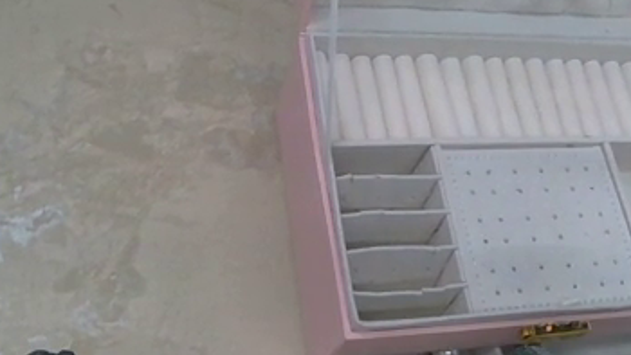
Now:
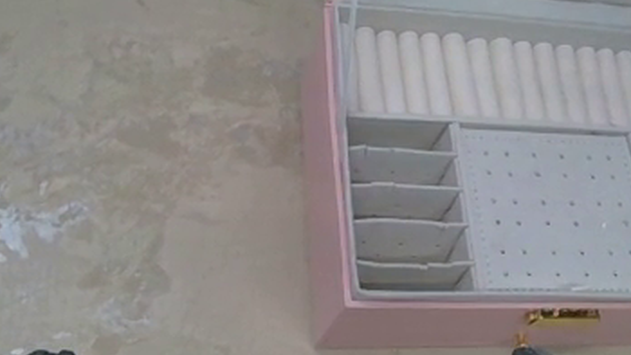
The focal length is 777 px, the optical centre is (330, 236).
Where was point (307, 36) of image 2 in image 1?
[279, 41]
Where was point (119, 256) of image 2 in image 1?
[95, 260]
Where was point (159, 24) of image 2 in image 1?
[131, 29]
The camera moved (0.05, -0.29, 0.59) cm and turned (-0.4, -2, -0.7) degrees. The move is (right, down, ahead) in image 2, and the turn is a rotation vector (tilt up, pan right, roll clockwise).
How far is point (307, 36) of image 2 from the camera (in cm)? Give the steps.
In image 1: (279, 41)
Lens distortion: small
Corrected for the turn = (279, 41) rotated by (0.4, 2, 0.7) degrees = (309, 35)
Disparity in x = 309 - 307 = 2 px, too small to triangulate
Depth by eye ≈ 50.7 cm
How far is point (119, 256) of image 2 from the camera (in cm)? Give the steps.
In image 1: (95, 260)
Lens distortion: small
Corrected for the turn = (95, 260) rotated by (0.4, 2, 0.7) degrees = (124, 252)
Disparity in x = 124 - 119 = 5 px, too small to triangulate
Depth by eye ≈ 42.4 cm
